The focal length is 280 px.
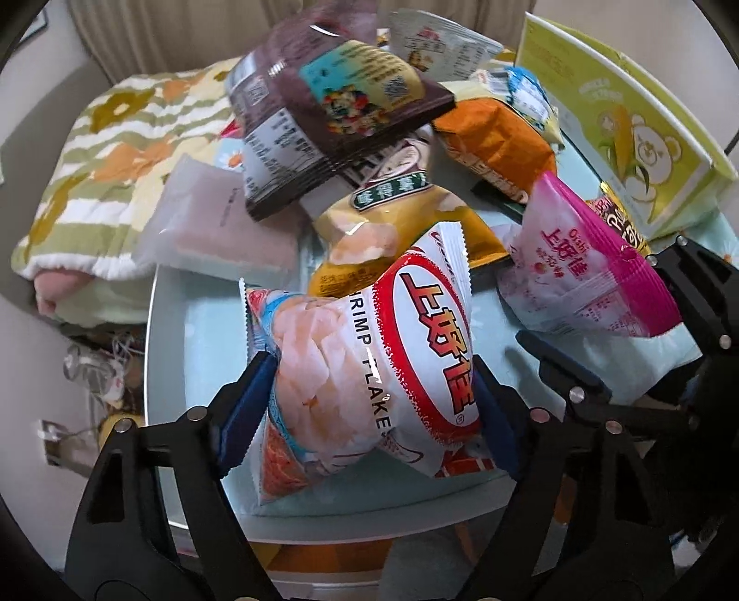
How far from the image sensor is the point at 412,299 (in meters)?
0.10

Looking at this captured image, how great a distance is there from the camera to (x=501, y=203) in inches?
7.62

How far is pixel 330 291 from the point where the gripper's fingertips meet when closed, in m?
0.04

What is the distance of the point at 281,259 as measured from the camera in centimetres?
15.4

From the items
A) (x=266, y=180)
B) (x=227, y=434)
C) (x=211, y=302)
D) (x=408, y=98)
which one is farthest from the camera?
(x=211, y=302)

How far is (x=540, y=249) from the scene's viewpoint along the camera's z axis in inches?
4.50

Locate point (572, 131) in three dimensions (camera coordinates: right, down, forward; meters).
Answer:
(0.236, -0.177, 0.234)

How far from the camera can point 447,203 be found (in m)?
0.13

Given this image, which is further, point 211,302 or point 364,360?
point 211,302

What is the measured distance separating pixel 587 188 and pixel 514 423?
26.7 centimetres

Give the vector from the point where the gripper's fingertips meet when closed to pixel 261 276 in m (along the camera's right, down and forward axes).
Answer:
(-0.062, -0.039, 0.024)

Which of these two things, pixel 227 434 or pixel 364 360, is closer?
pixel 227 434

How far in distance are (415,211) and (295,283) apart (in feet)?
0.27

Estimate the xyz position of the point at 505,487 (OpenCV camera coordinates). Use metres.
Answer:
(0.065, 0.099, 0.099)

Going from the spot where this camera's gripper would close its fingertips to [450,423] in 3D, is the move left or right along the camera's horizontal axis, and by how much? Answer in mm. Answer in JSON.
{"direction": "right", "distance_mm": 27}

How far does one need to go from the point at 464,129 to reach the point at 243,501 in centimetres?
23.5

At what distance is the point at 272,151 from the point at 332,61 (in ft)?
0.17

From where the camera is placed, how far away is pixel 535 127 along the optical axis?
175 millimetres

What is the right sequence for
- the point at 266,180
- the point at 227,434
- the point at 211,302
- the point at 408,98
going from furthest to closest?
the point at 211,302, the point at 266,180, the point at 408,98, the point at 227,434

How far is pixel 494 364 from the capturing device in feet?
0.48

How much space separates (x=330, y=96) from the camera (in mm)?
103

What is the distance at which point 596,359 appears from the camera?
14.1 cm

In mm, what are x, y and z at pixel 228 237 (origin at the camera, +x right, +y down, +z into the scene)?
(-76, -25, 139)

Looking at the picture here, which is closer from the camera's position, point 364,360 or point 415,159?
point 364,360

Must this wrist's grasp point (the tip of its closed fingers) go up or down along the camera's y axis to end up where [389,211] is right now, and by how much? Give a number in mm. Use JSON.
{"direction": "up", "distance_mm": 68}

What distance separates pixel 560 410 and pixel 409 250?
0.13 meters
